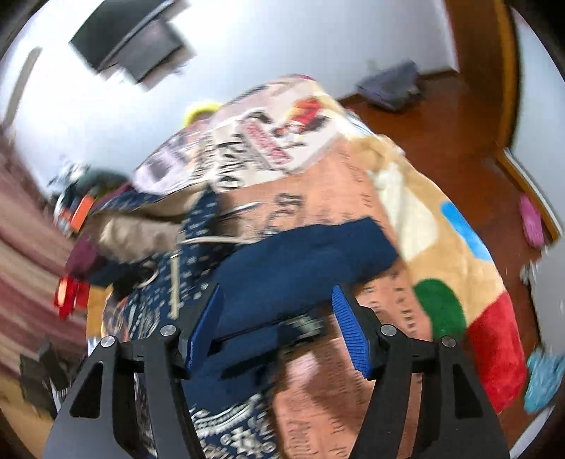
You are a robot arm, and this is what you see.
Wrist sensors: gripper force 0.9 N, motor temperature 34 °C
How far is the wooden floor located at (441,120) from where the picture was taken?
Approx. 876 mm.
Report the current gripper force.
0.9 N
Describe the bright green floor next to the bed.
The floor is reddish-brown, not green.
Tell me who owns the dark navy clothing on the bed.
I can't tell from the photo who owns it.
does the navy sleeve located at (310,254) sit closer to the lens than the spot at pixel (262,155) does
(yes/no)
Yes.
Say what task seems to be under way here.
Folding or sorting clothes on a bed
